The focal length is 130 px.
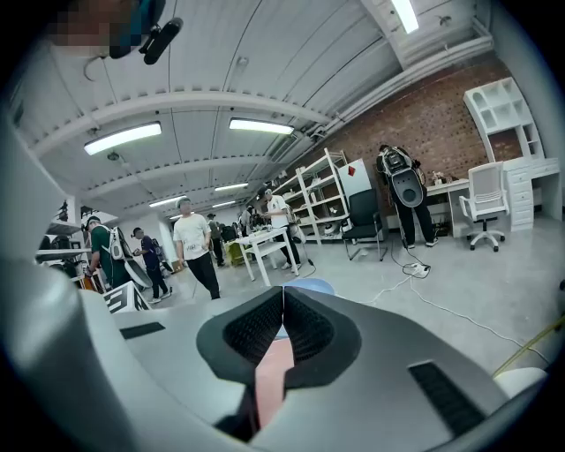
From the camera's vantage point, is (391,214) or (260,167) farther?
(260,167)

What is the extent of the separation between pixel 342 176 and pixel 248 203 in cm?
385.0

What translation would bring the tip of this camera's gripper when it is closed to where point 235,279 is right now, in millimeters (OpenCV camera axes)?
(-960, 1097, 2335)

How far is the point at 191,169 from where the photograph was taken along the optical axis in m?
2.66

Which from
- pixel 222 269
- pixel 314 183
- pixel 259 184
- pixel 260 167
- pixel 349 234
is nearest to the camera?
pixel 349 234

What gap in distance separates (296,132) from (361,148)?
1.45 meters

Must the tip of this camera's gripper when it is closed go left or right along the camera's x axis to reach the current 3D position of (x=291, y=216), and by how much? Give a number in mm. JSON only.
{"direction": "right", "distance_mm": 131}

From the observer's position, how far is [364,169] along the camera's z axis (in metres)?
1.89

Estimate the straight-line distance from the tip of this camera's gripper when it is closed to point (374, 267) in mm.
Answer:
1764

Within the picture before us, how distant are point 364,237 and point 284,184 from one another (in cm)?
262.4

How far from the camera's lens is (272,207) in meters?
2.13

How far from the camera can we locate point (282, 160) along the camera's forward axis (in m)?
3.64

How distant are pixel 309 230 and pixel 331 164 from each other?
7.045 feet

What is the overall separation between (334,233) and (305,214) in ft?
3.94

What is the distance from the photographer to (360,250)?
199.5 centimetres

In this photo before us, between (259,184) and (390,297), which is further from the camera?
(259,184)

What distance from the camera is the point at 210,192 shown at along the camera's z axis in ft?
14.74

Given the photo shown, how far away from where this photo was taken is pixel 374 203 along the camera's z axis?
1651mm

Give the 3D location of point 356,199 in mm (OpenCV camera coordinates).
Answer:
(1121, -335, 1917)

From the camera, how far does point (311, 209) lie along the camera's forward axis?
3042 millimetres

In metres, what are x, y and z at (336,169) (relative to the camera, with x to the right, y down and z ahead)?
(1.026, -1.022, 2.405)

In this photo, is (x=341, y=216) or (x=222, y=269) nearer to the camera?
(x=341, y=216)

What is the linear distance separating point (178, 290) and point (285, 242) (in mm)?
2789

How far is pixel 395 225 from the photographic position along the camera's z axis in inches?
82.75

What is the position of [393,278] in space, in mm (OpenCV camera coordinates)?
(1106, 579, 1071)

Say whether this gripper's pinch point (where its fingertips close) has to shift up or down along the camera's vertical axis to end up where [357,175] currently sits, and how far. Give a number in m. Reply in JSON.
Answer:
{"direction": "up", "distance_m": 0.824}

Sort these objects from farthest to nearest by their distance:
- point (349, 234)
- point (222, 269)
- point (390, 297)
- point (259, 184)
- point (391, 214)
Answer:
point (259, 184)
point (222, 269)
point (391, 214)
point (349, 234)
point (390, 297)
